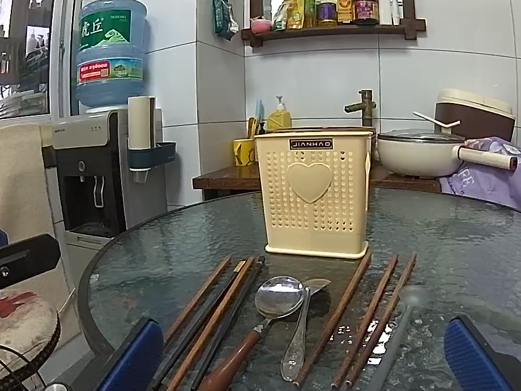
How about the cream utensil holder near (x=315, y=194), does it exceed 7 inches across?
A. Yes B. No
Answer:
B
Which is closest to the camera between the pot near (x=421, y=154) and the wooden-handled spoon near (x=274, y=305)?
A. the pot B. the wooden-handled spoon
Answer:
B
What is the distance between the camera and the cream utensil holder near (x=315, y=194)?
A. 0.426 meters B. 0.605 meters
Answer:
A
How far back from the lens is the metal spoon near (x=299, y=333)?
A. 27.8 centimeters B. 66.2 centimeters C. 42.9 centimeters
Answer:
A
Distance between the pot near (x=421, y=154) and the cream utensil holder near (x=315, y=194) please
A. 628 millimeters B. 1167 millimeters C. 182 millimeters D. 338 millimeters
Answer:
A
